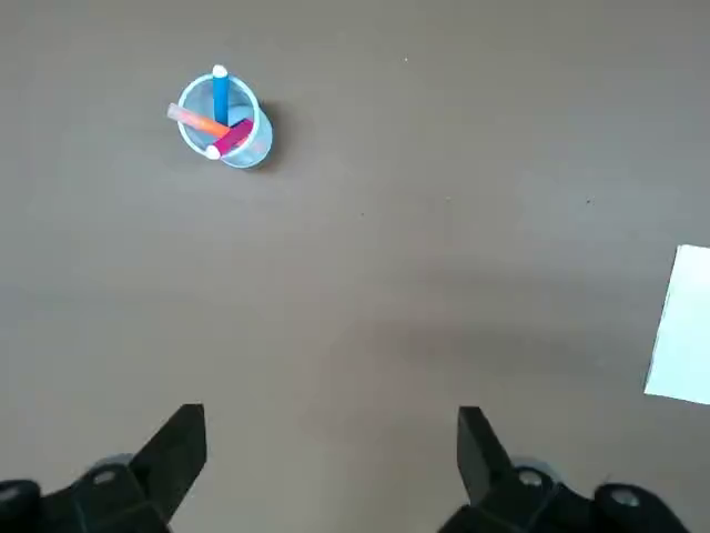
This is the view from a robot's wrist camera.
Seen from the camera, the surface at <178, 255> lies at a depth of 58.5 cm.
Seen from the camera, the surface at <417, 242> lies at a depth of 58.0 cm.
Seen from the camera, the surface at <155, 320> lies at a depth of 59.6 cm.
Seen from the camera, the surface at <421, 351> lies at a depth of 59.7 cm.
Seen from the camera, the surface at <557, 32> lies at a depth of 54.6 cm.
Seen from the camera, the surface at <587, 324> lies at a depth of 59.0 cm.
The surface at <419, 334> lies at roughly 59.5 cm from the camera.
A string stretched from the surface at <421, 351> to the surface at <417, 242> would measure 15.1 cm.
